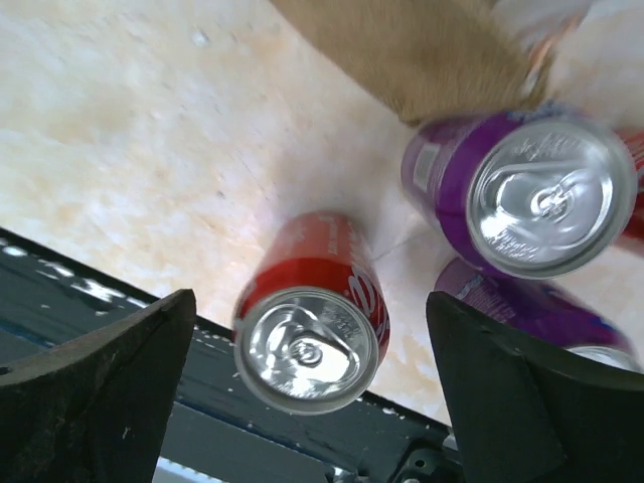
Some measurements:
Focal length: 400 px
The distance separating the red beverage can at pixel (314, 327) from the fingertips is 1.2 centimeters.
